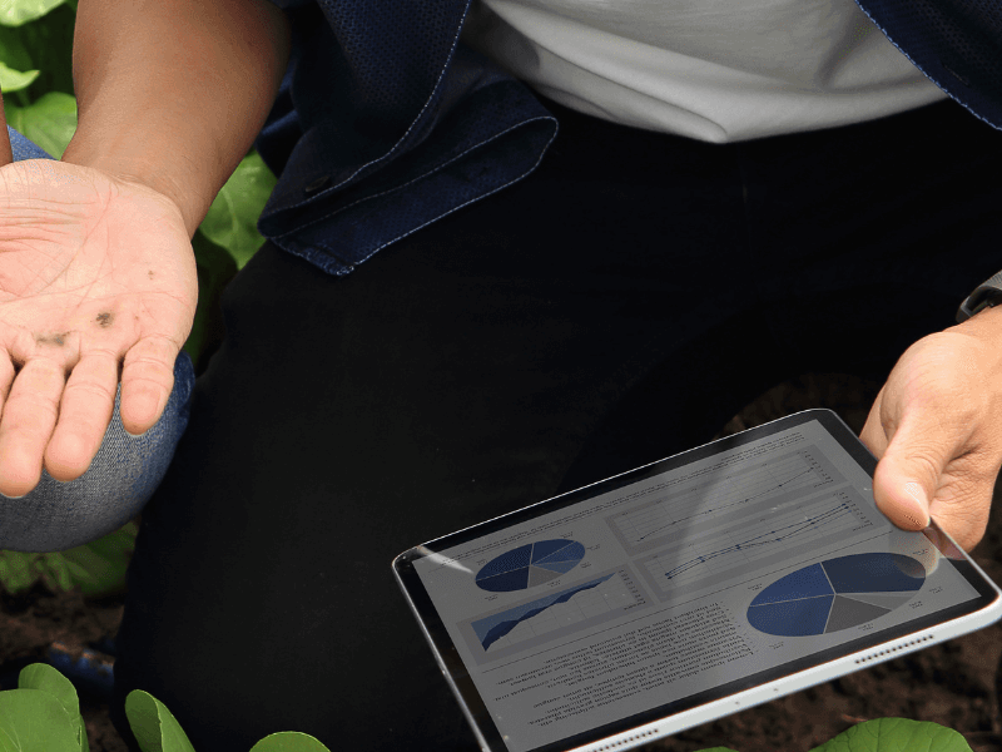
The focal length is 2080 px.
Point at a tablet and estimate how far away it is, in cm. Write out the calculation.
Position in the image: (683, 597)
Opposite edges: (433, 651), (950, 538)
Apparent span = √((950 - 433)² + (651 - 538)²) = 529 px
Real span ≈ 21.1 cm
Distance = focal length × real span / apparent span = 2080 × 21.1 / 529 = 83.0 cm
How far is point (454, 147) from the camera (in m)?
0.968
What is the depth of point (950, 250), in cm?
93.2
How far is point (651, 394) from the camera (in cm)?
97.6
